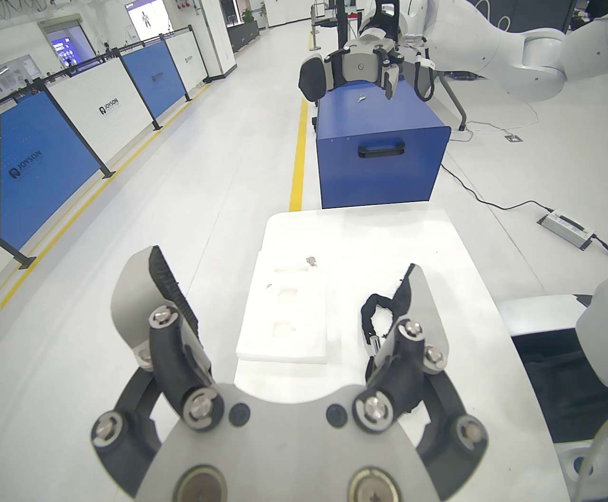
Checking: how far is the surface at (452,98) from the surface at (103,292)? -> 3373 millimeters
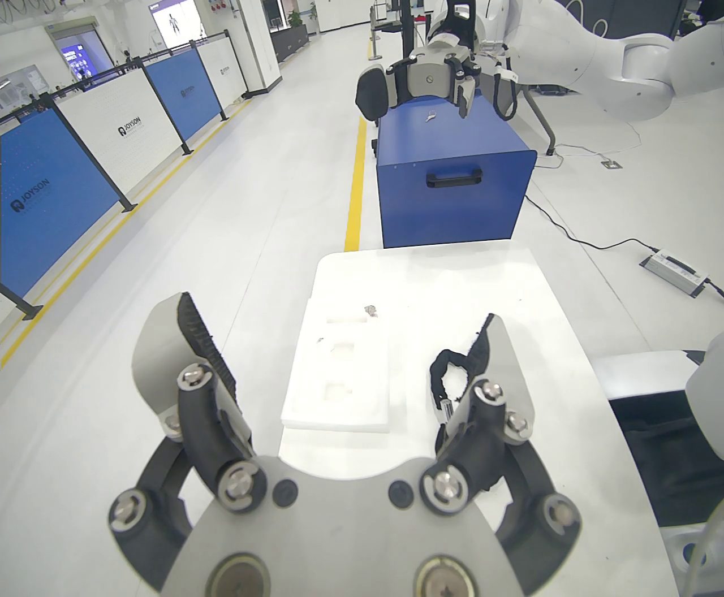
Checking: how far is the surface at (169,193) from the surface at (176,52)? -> 2434 millimeters
